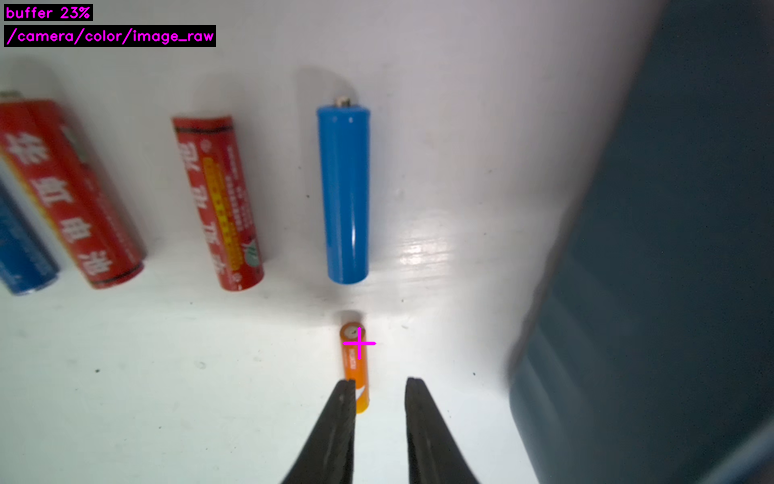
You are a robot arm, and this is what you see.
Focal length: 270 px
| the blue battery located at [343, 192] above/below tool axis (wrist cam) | 2.6 in up |
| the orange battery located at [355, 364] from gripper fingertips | 0.8 in |
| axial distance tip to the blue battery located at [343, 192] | 0.3 in |
